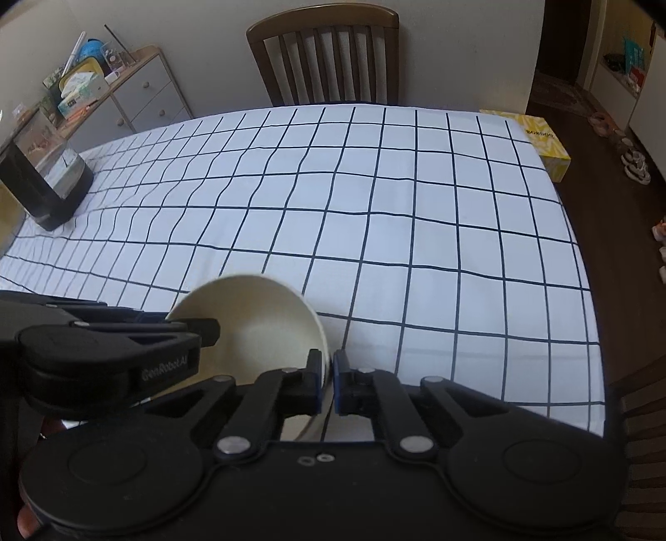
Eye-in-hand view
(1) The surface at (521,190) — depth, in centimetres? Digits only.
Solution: 24.8
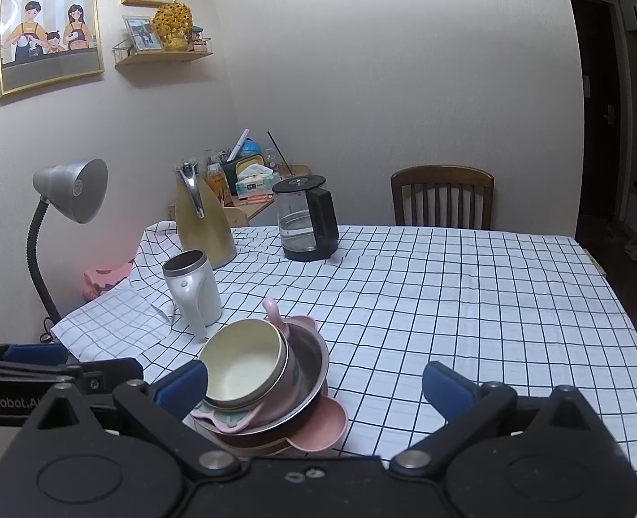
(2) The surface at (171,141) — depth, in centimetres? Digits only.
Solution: 117.5
